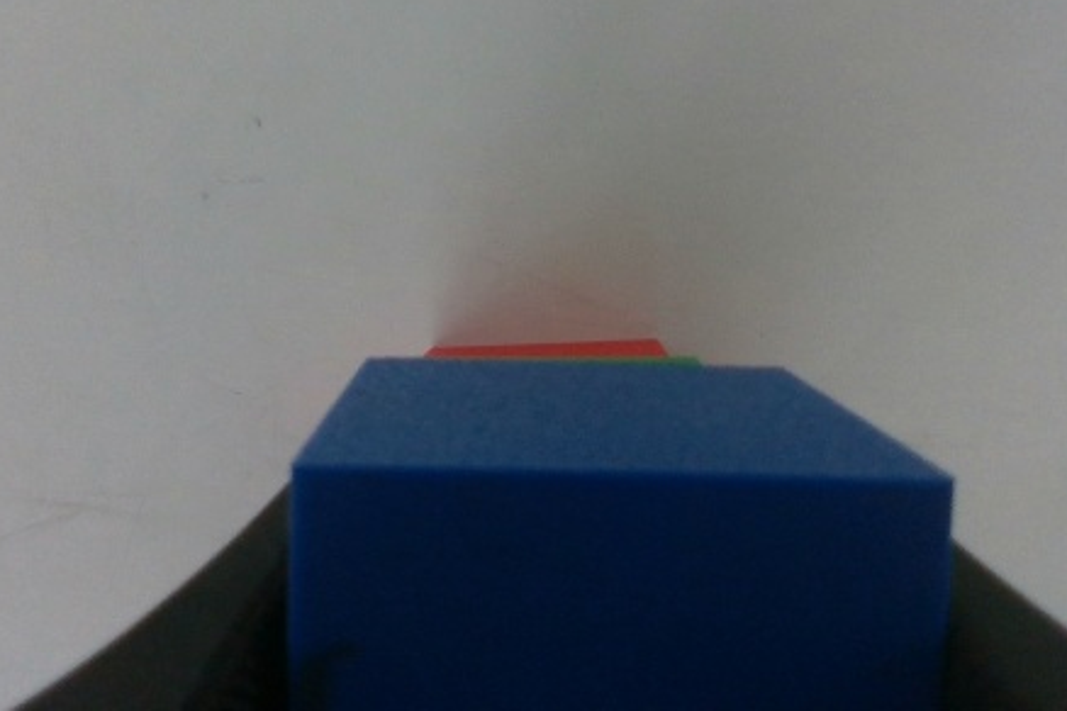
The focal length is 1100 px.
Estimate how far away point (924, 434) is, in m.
0.235
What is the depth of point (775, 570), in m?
0.090
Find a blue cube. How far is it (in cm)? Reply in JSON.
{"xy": [622, 541], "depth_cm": 8.9}
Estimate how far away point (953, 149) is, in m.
0.235
